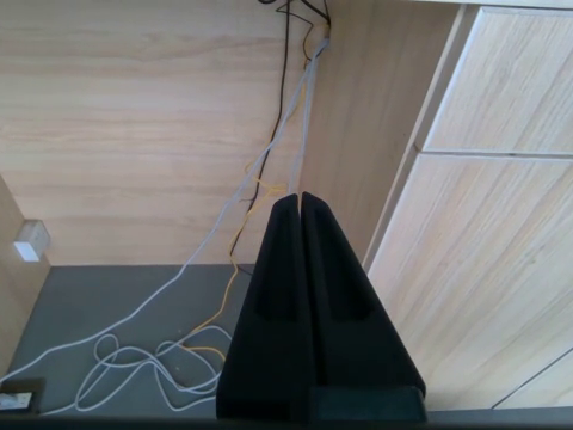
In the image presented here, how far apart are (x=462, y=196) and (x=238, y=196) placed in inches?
27.08

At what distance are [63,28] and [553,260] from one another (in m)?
0.877

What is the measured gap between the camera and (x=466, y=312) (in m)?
0.601

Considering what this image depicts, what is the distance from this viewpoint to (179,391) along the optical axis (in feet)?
3.200

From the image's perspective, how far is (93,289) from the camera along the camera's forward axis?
1129 mm

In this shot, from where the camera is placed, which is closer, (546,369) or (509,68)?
(509,68)

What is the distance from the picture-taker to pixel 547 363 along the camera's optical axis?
2.537 feet

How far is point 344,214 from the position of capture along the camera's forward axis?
58.5cm

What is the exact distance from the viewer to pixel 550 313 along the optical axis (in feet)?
2.065

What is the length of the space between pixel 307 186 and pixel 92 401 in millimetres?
737

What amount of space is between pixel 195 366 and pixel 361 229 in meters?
0.711

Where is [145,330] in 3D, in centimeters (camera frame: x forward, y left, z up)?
(106.7, 38.6, -31.7)

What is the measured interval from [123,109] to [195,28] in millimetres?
237

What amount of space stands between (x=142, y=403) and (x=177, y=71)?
2.553ft

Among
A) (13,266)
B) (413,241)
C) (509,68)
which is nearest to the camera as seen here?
(509,68)

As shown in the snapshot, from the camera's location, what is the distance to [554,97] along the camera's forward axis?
0.346 meters

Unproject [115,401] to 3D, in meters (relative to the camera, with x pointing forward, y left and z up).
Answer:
(0.949, 0.419, -0.459)

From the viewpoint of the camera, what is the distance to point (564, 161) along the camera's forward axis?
0.401 metres

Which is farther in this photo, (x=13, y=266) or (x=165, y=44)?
(x=13, y=266)

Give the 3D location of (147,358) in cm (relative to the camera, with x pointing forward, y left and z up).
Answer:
(101.6, 36.2, -37.7)

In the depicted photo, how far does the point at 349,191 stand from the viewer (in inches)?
22.27

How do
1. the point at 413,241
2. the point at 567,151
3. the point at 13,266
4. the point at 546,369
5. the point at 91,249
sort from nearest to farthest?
1. the point at 567,151
2. the point at 413,241
3. the point at 546,369
4. the point at 13,266
5. the point at 91,249

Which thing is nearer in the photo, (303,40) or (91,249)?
(303,40)
